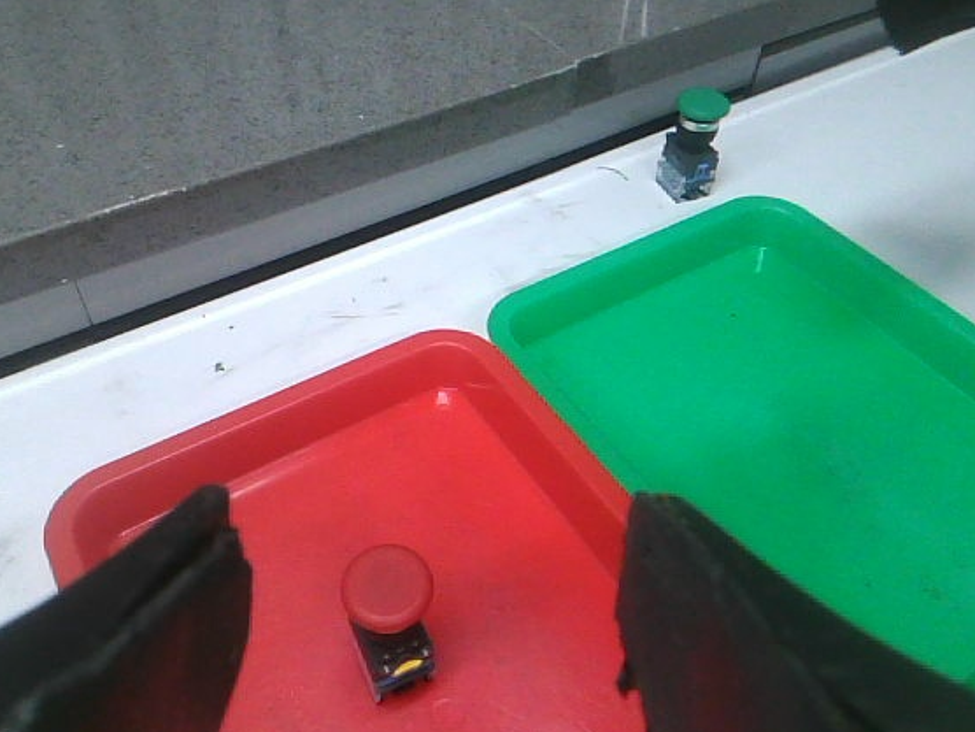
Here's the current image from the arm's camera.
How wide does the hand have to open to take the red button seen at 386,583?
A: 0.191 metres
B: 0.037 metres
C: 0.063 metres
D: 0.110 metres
B

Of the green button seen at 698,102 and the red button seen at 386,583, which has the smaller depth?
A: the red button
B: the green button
A

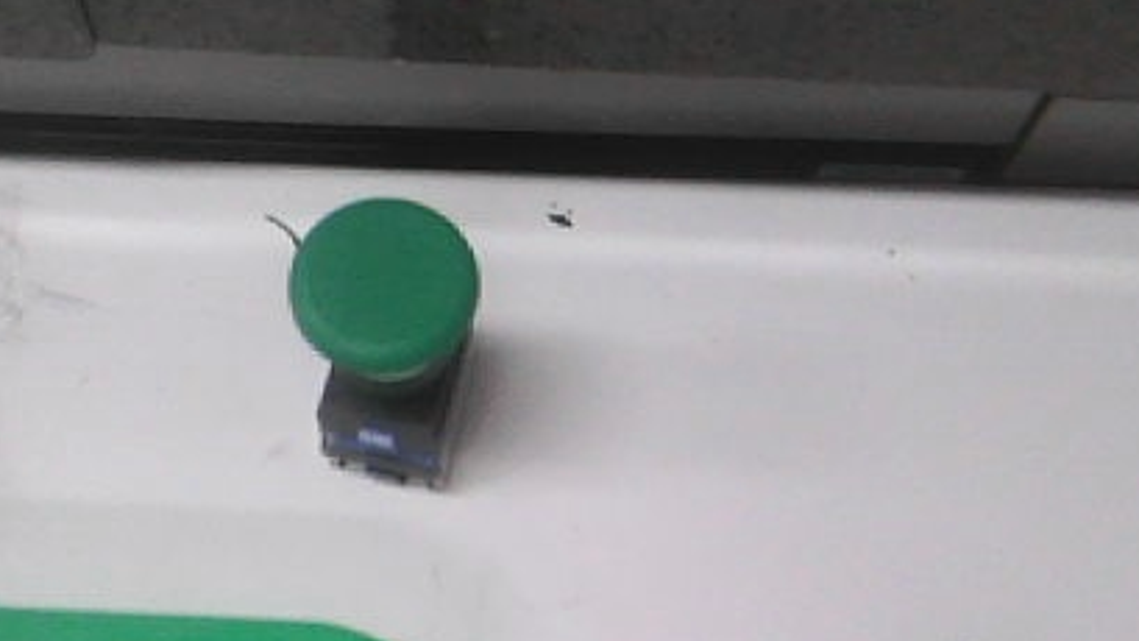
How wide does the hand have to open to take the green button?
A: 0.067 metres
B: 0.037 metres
B

